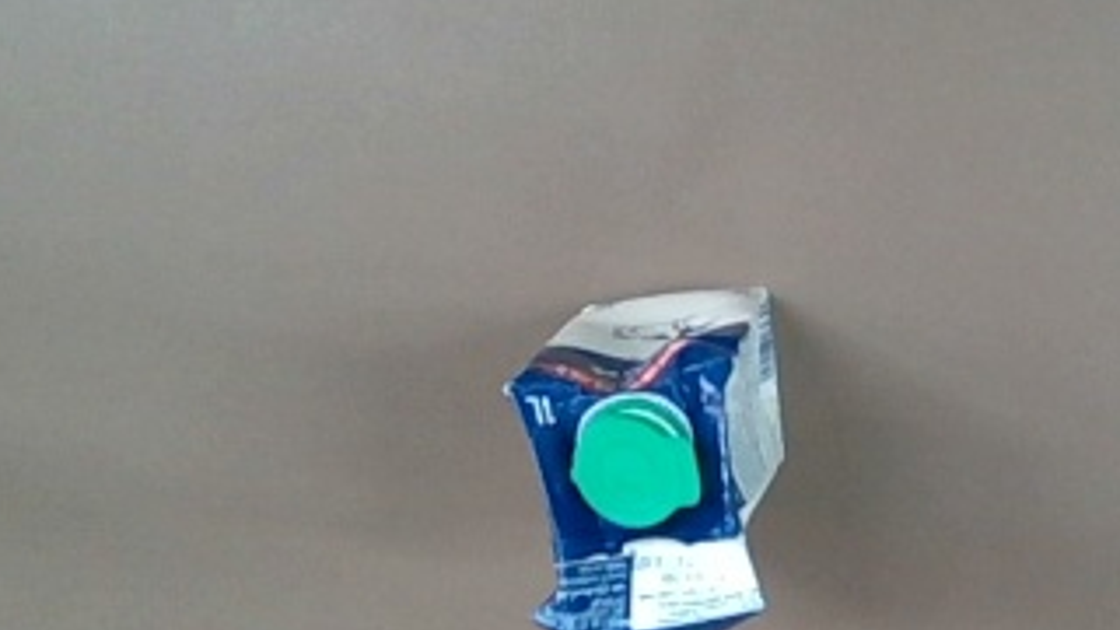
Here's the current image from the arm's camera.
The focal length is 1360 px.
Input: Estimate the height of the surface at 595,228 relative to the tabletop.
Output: 0.0 inches
